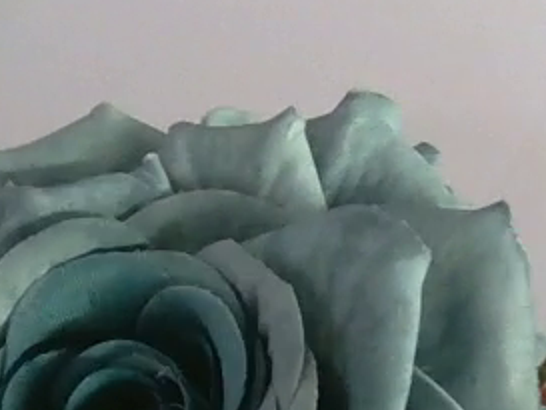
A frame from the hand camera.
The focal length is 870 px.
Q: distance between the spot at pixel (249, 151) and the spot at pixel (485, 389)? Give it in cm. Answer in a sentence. The real-world distance between the spot at pixel (249, 151) and the spot at pixel (485, 389) is approximately 3.5 cm.
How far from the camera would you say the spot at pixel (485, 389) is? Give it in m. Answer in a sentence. From where the picture was taken, the spot at pixel (485, 389) is about 0.085 m away.
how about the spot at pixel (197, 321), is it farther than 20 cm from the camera No.
